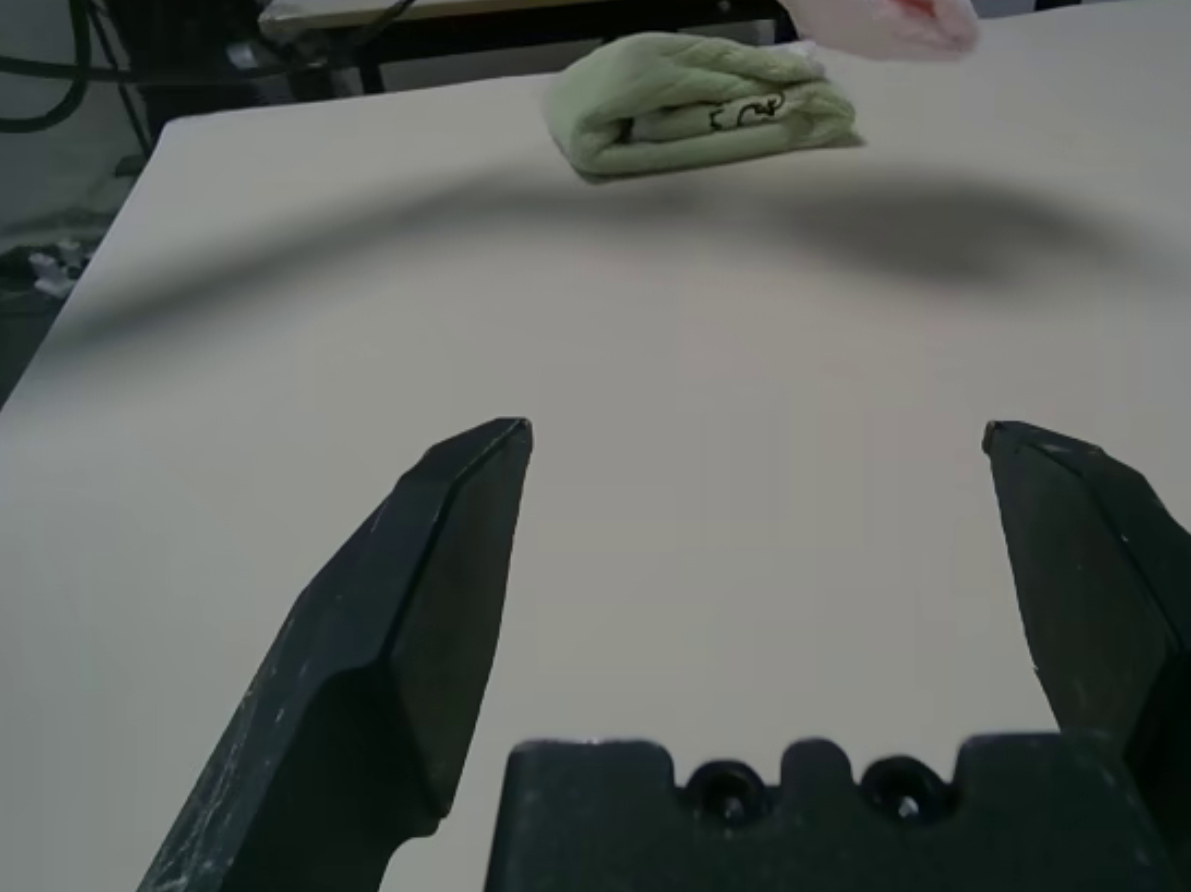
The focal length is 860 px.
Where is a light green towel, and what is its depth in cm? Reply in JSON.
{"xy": [655, 103], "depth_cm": 48.7}
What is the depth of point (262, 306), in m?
0.36
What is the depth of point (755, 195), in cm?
45.5
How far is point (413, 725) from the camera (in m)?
0.08
